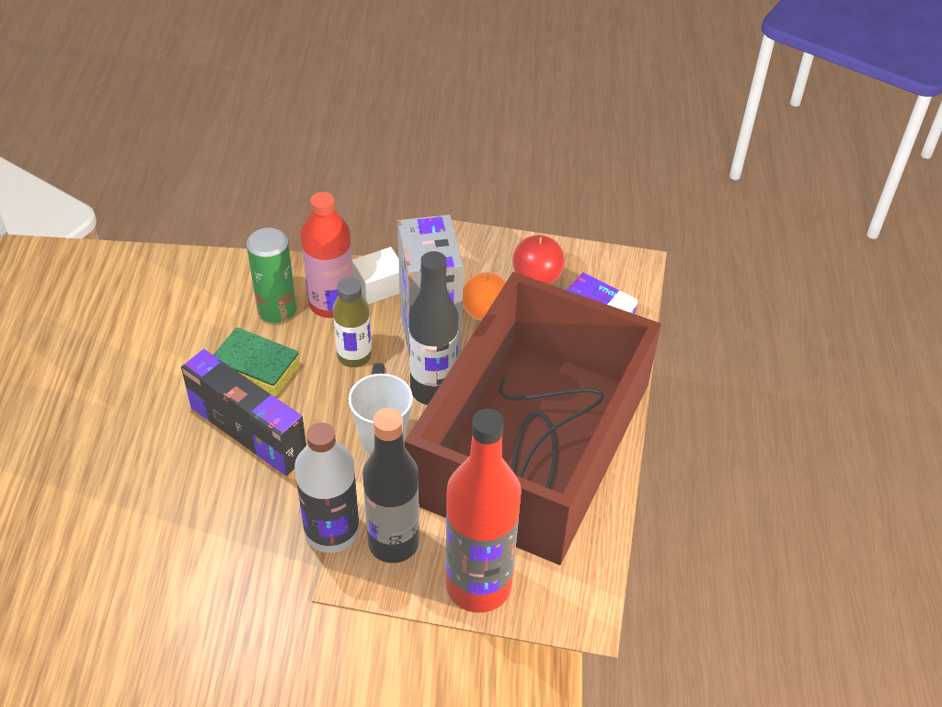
The sponge seen at column 259, row 359 — depth?
Options: 5.0 ft | 3.3 ft
=> 5.0 ft
Tell me which of the point at column 884, row 346 and the point at column 629, row 357 sits nearer to the lens.
Options: the point at column 884, row 346 | the point at column 629, row 357
=> the point at column 629, row 357
Nearer to camera: the point at column 145, row 254, or the point at column 332, row 528?
Options: the point at column 332, row 528 | the point at column 145, row 254
=> the point at column 332, row 528
Give the 3D distance separating the bottle seen at column 351, row 324 and the sponge seen at column 259, row 359.
Options: 0.7 ft | 0.4 ft
=> 0.4 ft
